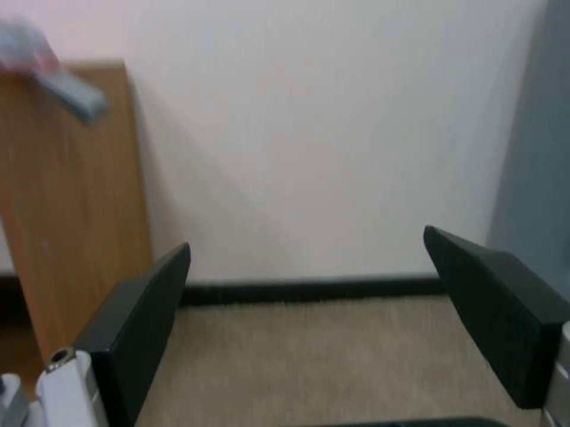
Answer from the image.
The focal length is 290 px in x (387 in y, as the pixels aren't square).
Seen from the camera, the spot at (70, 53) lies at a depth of 55.1 centimetres.
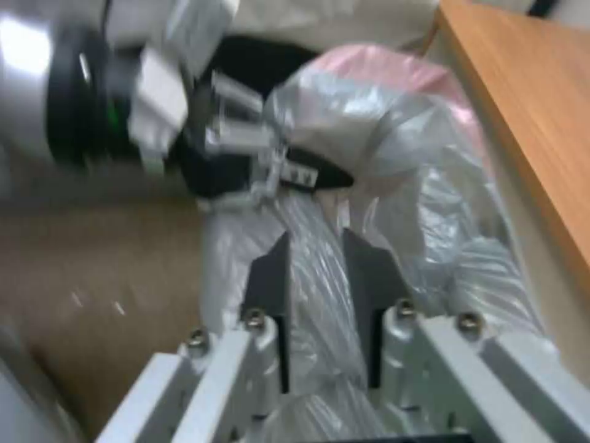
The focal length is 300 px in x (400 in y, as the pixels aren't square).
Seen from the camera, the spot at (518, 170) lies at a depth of 28.8 centimetres.
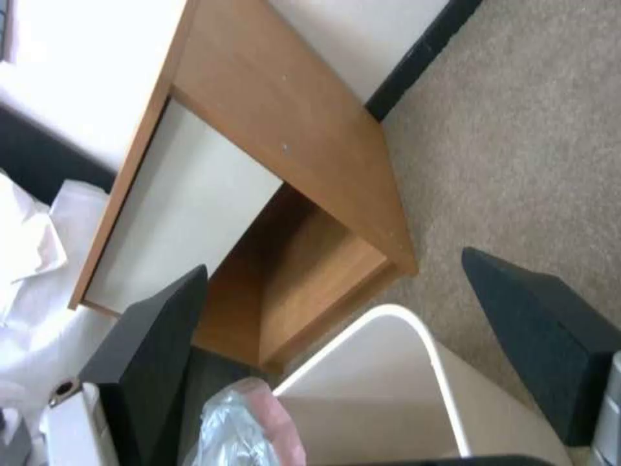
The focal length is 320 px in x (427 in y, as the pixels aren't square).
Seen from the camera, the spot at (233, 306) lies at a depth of 71.3 centimetres.
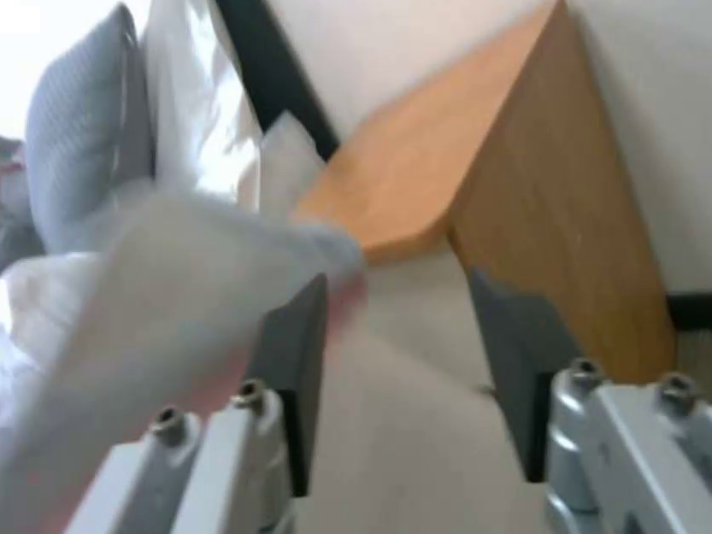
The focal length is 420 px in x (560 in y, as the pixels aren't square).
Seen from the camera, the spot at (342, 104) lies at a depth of 79.9 centimetres.
